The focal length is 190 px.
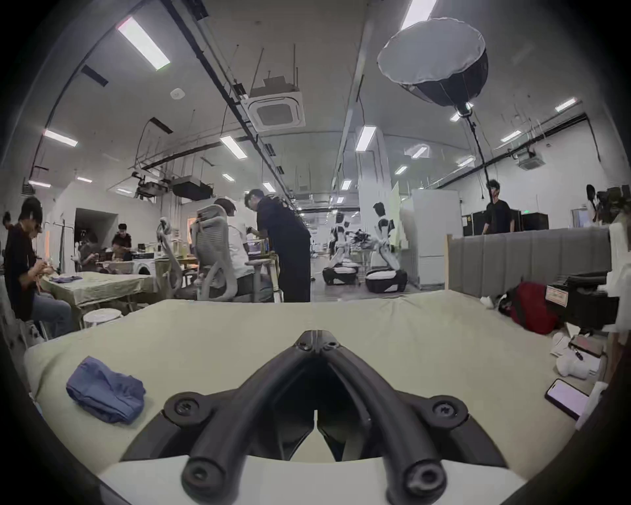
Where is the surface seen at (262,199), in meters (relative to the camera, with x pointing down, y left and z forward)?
(-0.505, 0.500, 1.662)

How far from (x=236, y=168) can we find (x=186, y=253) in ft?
19.55

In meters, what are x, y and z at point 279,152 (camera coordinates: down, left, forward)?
(-3.983, 1.467, 6.669)

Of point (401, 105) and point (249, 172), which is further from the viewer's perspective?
point (249, 172)

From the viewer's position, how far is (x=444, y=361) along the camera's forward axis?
373mm

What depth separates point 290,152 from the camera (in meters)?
6.68

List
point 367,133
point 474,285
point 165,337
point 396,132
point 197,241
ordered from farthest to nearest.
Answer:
1. point 396,132
2. point 367,133
3. point 197,241
4. point 474,285
5. point 165,337

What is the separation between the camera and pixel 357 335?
2.021 feet

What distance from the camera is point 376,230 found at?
3073 millimetres

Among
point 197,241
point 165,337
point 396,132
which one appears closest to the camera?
point 165,337

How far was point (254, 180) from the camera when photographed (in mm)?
7119

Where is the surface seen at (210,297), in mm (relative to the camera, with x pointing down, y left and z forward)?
(307, 734, 1152)

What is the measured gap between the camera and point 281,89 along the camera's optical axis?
2.30m

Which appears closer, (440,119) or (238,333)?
(238,333)

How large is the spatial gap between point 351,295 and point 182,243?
8.808 feet

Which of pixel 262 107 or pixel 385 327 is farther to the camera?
pixel 262 107

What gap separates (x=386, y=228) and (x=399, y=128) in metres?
5.05

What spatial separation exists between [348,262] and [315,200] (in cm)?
472.7

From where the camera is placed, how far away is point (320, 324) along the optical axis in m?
0.74

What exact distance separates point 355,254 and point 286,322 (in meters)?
3.73

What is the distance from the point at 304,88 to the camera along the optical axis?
3.55m

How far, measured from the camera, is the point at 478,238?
78.6 cm

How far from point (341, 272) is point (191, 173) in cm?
678.1
